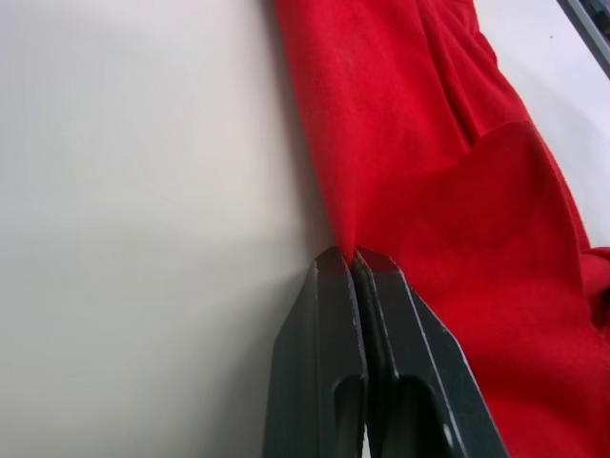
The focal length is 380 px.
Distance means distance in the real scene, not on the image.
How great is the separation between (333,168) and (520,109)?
146 mm

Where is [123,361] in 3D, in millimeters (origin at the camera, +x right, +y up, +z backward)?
(-34, -25, -70)

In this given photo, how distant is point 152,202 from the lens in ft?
0.27

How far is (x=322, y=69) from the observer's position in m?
0.11

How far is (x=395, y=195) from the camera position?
10.9cm

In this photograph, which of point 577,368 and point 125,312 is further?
point 577,368

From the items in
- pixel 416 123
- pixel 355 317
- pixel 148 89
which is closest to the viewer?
pixel 355 317

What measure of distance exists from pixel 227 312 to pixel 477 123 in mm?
142

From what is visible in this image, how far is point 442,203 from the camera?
0.367 ft

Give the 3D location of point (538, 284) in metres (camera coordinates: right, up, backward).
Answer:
(0.070, -0.017, -0.111)

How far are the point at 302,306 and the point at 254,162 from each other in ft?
0.15

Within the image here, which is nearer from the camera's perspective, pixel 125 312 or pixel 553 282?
pixel 125 312

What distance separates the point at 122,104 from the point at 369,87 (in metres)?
0.07

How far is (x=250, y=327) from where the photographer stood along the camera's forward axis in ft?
0.28

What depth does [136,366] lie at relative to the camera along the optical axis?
0.07 meters

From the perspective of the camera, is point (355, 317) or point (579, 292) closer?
point (355, 317)

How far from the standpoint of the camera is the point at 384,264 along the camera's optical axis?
81mm

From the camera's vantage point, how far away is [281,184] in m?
0.10

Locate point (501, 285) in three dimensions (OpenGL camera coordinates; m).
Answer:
(0.056, -0.017, -0.107)

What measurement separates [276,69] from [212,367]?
3.42 inches

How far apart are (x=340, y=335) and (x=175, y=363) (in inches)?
1.38

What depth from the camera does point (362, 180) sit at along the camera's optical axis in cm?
10.5

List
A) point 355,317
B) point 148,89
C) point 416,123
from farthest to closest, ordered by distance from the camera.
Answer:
point 416,123
point 148,89
point 355,317
